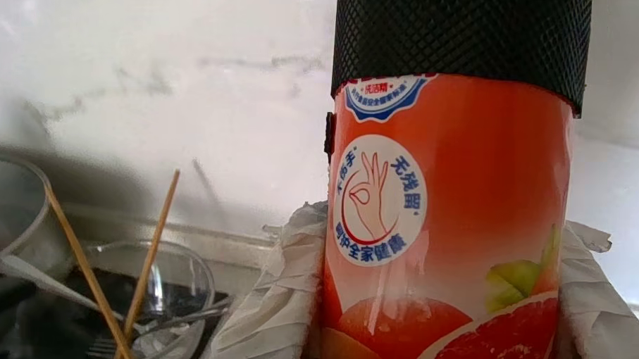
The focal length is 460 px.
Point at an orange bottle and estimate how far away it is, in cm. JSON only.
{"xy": [451, 193], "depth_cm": 8.8}
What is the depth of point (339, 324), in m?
0.100
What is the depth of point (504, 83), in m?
0.087
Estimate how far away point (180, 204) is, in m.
0.599
